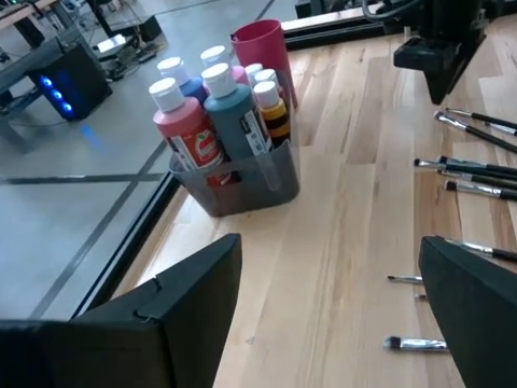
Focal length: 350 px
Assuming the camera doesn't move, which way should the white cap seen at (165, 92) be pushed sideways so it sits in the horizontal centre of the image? right
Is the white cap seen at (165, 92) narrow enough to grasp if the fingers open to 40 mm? Yes
